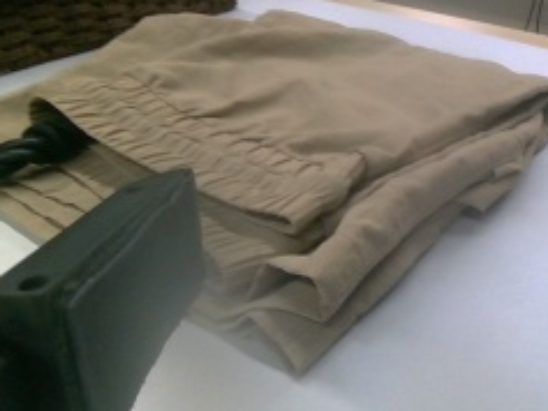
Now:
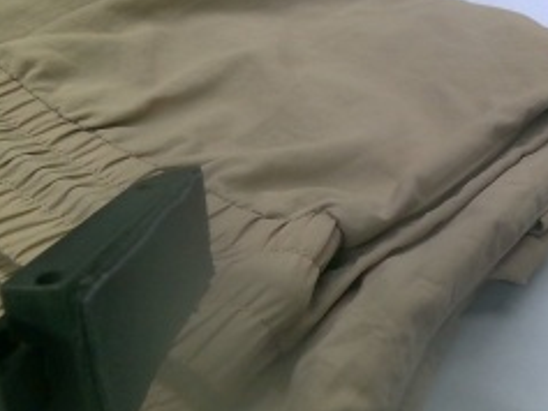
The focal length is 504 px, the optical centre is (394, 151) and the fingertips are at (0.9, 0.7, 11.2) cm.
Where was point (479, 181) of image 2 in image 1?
[453, 145]
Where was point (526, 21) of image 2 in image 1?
[500, 67]
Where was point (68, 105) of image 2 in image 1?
[179, 103]
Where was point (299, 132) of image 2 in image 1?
[334, 126]
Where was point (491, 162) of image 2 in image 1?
[462, 137]
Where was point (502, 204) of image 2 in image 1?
[465, 151]
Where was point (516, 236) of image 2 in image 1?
[475, 173]
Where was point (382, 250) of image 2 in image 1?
[389, 176]
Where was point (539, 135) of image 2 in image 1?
[498, 127]
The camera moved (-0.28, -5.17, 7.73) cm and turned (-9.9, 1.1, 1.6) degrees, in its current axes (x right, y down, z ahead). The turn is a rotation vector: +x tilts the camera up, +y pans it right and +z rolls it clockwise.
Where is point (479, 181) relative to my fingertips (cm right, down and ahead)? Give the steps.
Same point in image 1: (453, 145)
Lens distortion: small
Without the rotation = (453, 145) rotated by (9.9, -1.1, -1.6) degrees = (443, 55)
Shift in y = 55 - 181 = -126 px
Pixels from centre = 55 - 151 = -96 px
Depth = (focal length * move down - pixels from centre * move ahead) / shift = (504 * (-5.17) - (-96) * 7.73) / (-126) = (-2605.68 - (-742.08)) / (-126) = -1863.6 / (-126) = 14.8 cm
Right of the camera = (x - centre x) * depth / focal length = (479 - 394) * 14.8 / 504 = 2.5 cm
Down from the camera = (y - centre y) * depth / focal length = (181 - 151) * 14.8 / 504 = 0.9 cm
Offset = (right, down, depth) - fingertips = (2.5, 0.9, 14.8) - (0.9, 0.7, 11.2) = (1.6, 0.2, 3.6) cm
Is that point where the fingertips would close? no
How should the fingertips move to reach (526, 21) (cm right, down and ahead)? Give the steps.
Same point in image 1: (500, 67)
Lens distortion: small
Without the rotation = (500, 67) rotated by (9.9, -1.1, -1.6) degrees = (491, -29)
Shift in y = -29 - 21 = -50 px
Pixels from centre = -29 - 151 = -180 px
Depth = (focal length * move down - pixels from centre * move ahead) / shift = (504 * (-5.17) - (-180) * 7.73) / (-50) = (-2605.68 - (-1391.4)) / (-50) = -1214.28 / (-50) = 24.3 cm
Right of the camera = (x - centre x) * depth / focal length = (526 - 394) * 24.3 / 504 = 6.4 cm
Down from the camera = (y - centre y) * depth / focal length = (21 - 151) * 24.3 / 504 = -6.3 cm
Offset = (right, down, depth) - fingertips = (6.4, -6.3, 24.3) - (0.9, 0.7, 11.2) = (5.5, -7.0, 13.1) cm
Is that point where the fingertips would close? no
